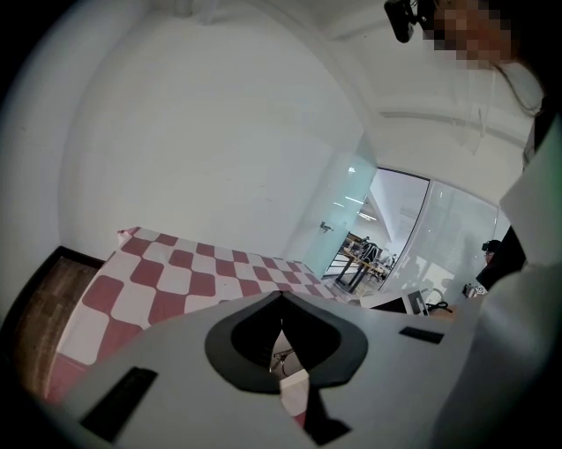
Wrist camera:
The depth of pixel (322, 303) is 0.08 m.
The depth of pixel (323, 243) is 1.77 m.
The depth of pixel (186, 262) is 0.33 m.
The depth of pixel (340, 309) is 0.07 m.
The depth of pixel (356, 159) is 1.55 m.
